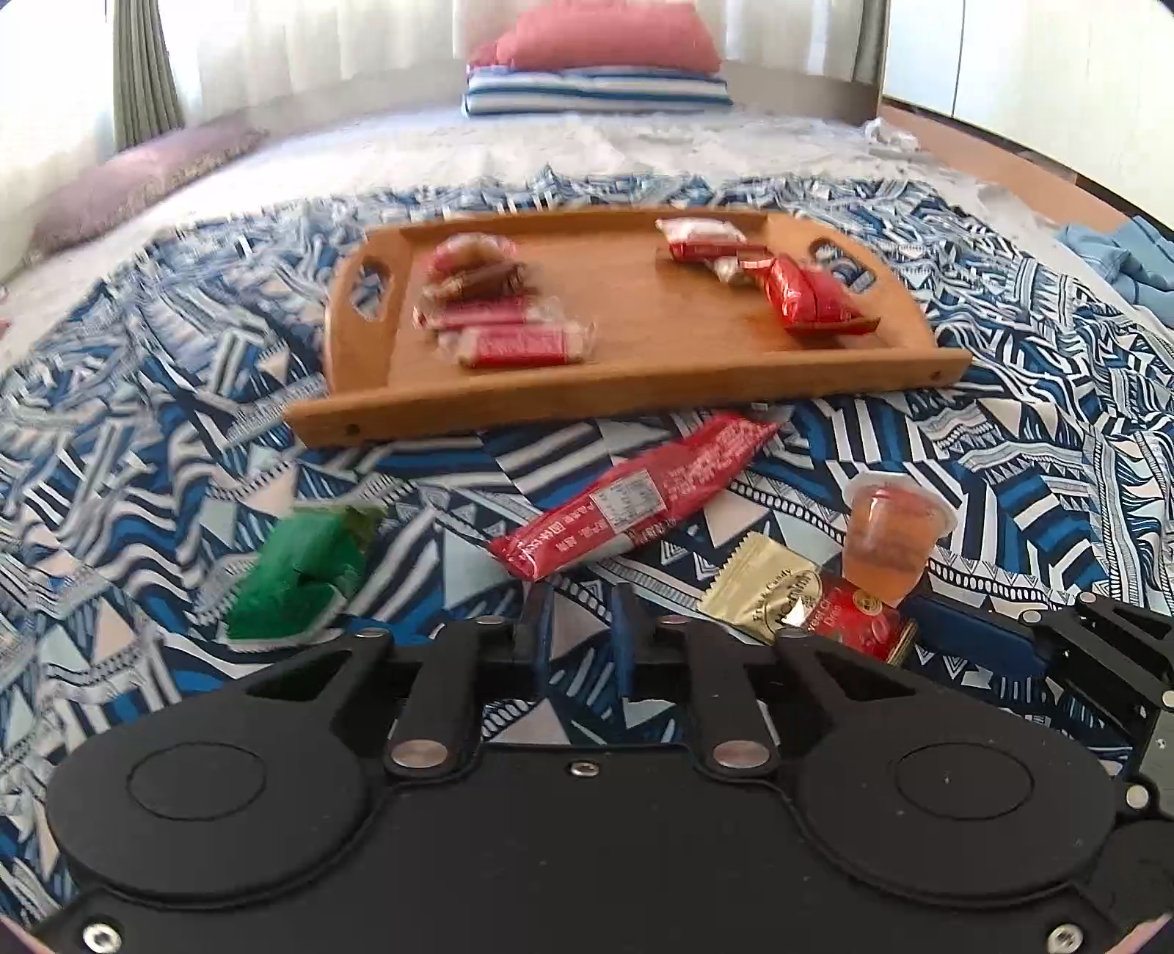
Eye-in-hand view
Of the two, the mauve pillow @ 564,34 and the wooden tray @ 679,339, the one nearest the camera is the wooden tray.
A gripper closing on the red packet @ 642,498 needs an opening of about 3.0 centimeters.
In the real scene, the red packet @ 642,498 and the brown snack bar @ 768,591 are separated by 5.6 centimeters, point to point.
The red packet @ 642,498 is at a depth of 19.6 centimeters.
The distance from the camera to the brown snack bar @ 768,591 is 17.1 centimeters.
